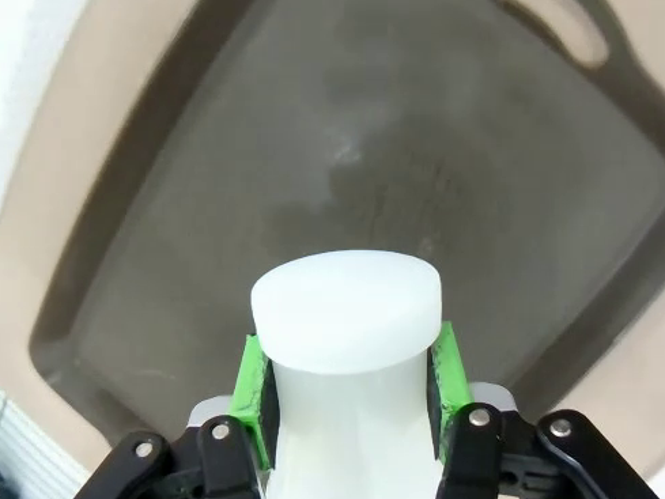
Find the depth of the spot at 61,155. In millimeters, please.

293 millimeters

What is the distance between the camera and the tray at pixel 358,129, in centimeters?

25.1 centimeters

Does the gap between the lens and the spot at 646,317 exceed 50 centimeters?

No

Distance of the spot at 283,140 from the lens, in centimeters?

26.0 centimeters

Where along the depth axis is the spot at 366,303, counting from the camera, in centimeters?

12.1 centimeters

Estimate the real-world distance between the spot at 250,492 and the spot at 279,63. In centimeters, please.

21.9 centimeters

